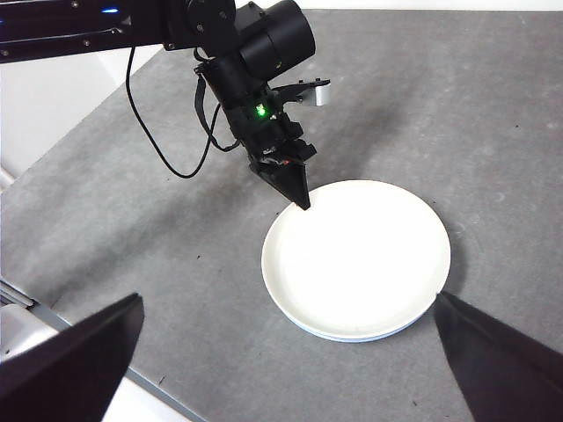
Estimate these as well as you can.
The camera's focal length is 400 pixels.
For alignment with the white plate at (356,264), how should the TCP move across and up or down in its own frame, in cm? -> right: 7.9 and down: 15.3
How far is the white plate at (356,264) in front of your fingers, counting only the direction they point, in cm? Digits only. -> 30.1
